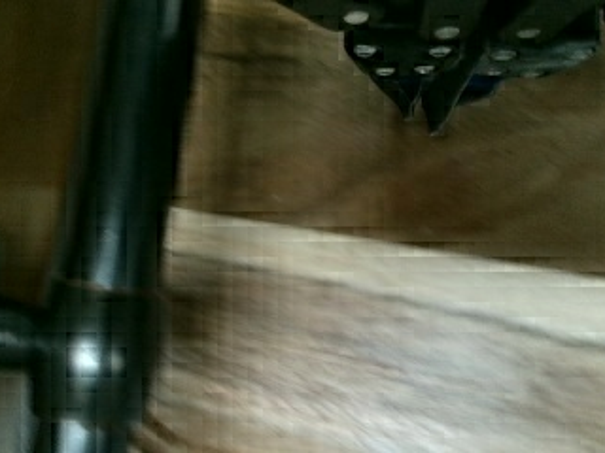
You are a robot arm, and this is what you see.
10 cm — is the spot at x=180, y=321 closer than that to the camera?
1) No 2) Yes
1
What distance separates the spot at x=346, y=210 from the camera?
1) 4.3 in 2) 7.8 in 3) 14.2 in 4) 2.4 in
2
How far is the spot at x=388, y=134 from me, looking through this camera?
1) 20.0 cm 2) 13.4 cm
1
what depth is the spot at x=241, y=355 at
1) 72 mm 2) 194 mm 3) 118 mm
2
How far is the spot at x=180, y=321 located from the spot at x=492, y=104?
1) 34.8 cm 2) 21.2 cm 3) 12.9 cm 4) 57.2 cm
3
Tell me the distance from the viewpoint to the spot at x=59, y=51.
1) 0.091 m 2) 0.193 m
2
